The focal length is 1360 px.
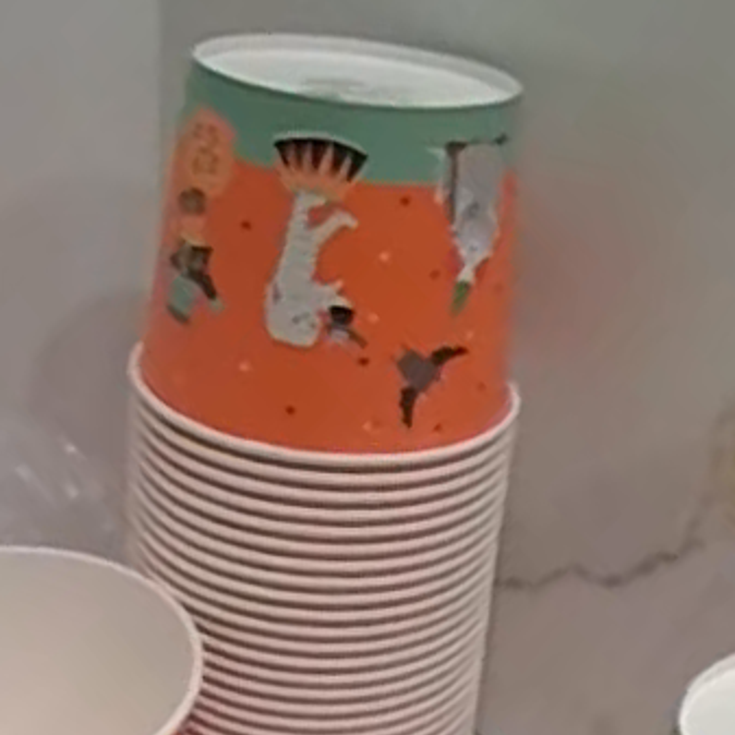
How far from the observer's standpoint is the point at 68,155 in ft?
2.247

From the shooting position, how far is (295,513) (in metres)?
0.536

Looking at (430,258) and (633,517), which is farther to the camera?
(633,517)

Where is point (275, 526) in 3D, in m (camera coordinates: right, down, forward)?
(-0.037, 0.064, 0.540)

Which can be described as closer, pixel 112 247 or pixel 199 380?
pixel 199 380

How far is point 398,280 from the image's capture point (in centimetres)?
49.7

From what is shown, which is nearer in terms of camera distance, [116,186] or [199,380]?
[199,380]

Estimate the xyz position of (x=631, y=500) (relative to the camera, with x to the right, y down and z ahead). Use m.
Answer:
(0.117, 0.059, 0.596)

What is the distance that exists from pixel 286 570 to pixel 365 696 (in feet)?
0.254

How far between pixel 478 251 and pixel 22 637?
266mm

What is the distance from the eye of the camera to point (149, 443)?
548 millimetres

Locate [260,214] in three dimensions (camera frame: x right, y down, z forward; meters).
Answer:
(-0.038, -0.055, 0.490)

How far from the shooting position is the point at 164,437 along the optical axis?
53.9 centimetres

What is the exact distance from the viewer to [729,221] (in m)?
0.532

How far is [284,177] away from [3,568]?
0.748 ft

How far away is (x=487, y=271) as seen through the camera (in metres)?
0.523

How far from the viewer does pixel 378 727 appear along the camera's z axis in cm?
59.3

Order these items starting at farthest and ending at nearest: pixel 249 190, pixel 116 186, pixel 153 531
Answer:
pixel 116 186, pixel 153 531, pixel 249 190

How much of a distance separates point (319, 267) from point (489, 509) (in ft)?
0.489

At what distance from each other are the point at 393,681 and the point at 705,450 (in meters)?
0.167

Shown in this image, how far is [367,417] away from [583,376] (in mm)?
129

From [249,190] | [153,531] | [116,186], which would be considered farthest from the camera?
[116,186]

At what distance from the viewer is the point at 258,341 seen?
503 millimetres
